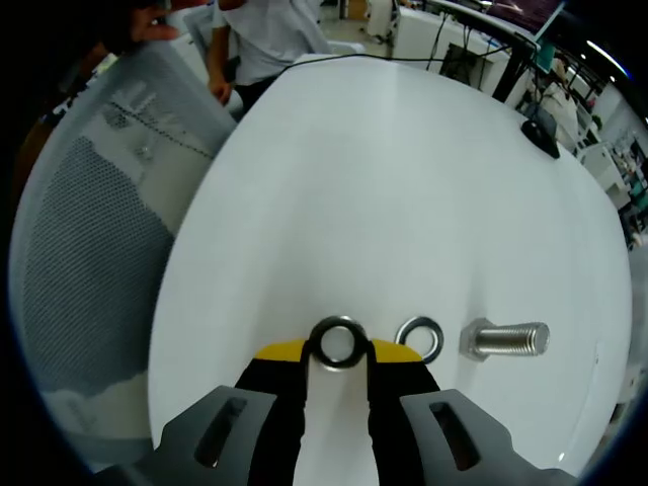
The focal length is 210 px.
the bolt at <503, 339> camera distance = 0.085m
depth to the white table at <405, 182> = 0.170m
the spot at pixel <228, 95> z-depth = 0.419m
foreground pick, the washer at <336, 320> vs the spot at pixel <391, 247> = the washer at <336, 320>
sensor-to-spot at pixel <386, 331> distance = 0.130m
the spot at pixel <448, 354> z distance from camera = 0.122m
